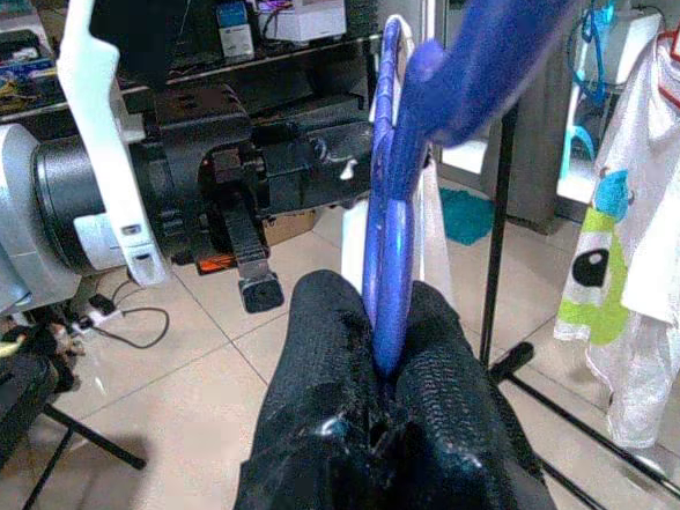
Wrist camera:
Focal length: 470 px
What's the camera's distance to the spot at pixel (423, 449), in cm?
I'd say 5.8 cm.
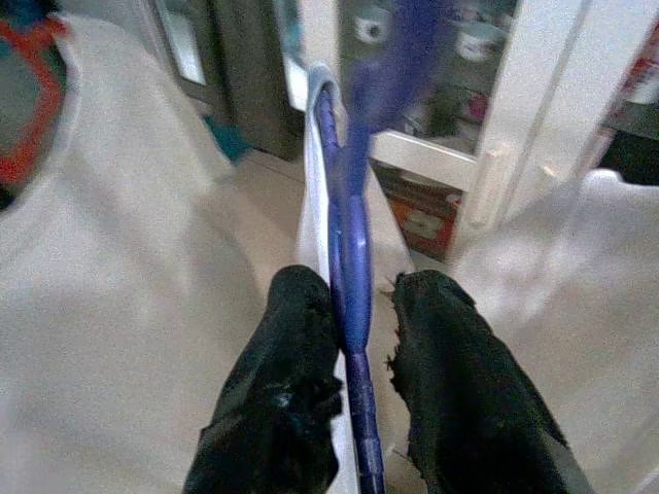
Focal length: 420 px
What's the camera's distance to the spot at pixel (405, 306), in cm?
I'd say 8.5 cm.
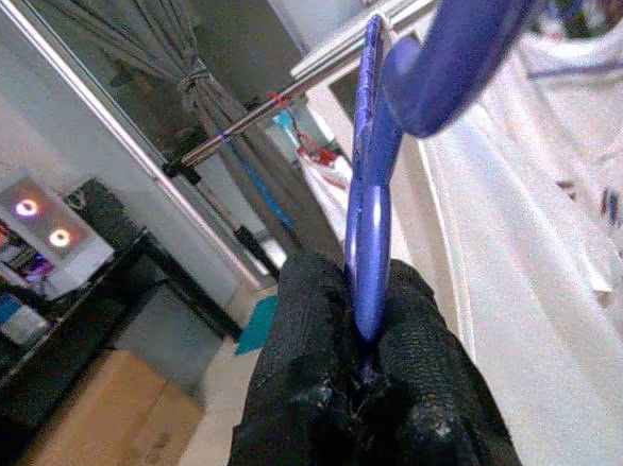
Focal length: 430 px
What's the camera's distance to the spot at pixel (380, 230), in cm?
I'd say 7.1 cm.
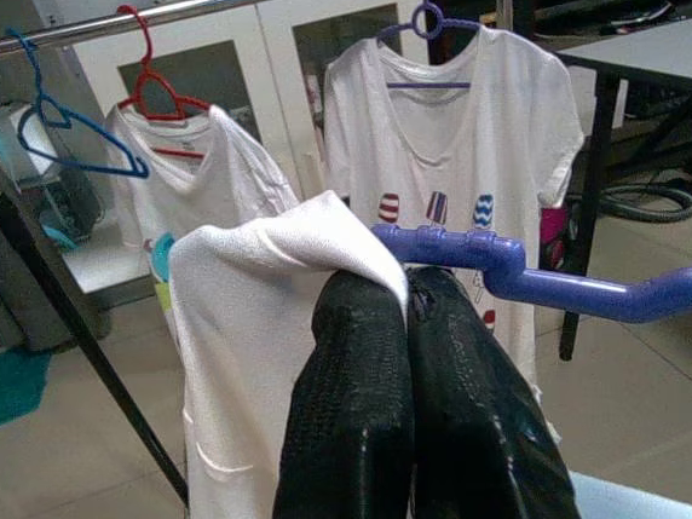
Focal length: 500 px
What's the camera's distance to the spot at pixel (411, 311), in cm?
I'd say 7.7 cm.
